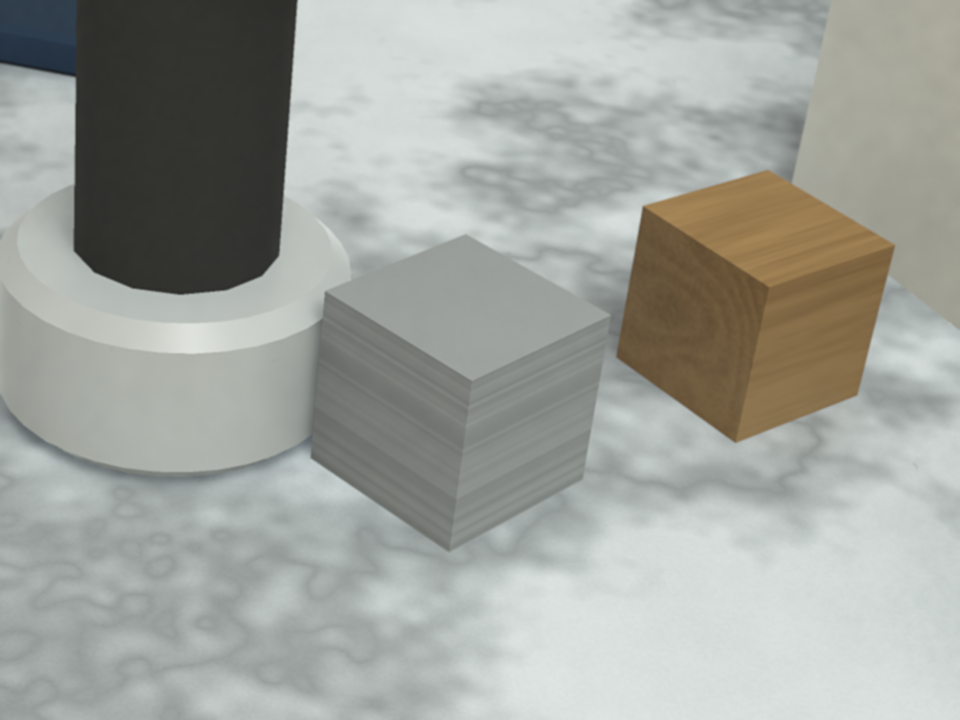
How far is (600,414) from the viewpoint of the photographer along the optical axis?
0.439 meters

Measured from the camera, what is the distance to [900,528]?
0.416 metres

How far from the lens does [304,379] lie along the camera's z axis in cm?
40.2

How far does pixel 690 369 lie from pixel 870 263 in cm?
4.4

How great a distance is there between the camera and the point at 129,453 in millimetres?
395

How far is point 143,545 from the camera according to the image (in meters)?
0.384

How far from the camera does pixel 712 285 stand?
0.429 m

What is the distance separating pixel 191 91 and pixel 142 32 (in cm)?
1.4

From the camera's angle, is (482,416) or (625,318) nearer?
(482,416)

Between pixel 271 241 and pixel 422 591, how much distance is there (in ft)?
0.247

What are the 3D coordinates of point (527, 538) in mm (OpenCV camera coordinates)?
(9, 34, 399)

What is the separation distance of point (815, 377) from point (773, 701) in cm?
9.7

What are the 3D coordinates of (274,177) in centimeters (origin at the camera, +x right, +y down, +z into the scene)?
(-3.9, -3.5, 39.4)

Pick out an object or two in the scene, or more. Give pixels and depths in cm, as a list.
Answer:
- cube (752,302): 42.1 cm

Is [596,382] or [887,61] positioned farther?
[887,61]

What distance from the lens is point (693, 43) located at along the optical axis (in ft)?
2.023

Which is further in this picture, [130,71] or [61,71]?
[61,71]

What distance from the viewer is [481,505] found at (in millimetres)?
393
